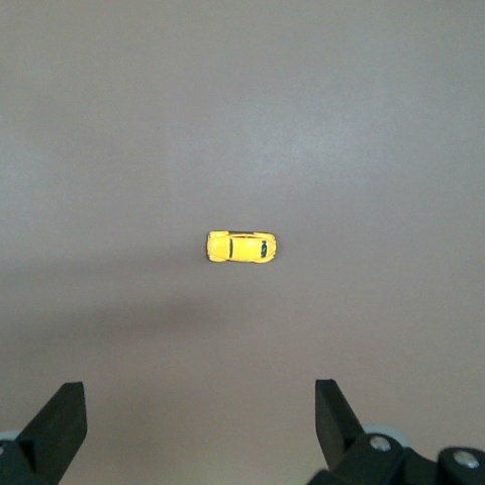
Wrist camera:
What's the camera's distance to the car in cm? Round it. 60cm
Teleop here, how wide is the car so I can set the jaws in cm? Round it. 4cm
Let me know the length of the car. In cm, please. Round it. 11cm
